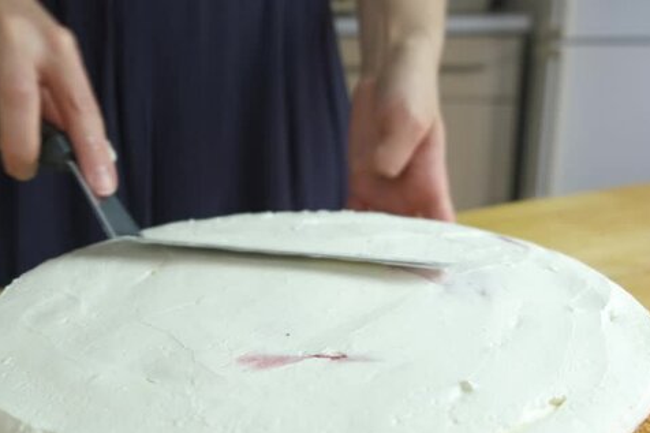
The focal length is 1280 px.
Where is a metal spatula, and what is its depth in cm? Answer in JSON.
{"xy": [130, 230], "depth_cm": 67.3}
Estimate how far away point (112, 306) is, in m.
0.606
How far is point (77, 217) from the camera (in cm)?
84.8
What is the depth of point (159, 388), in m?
0.538
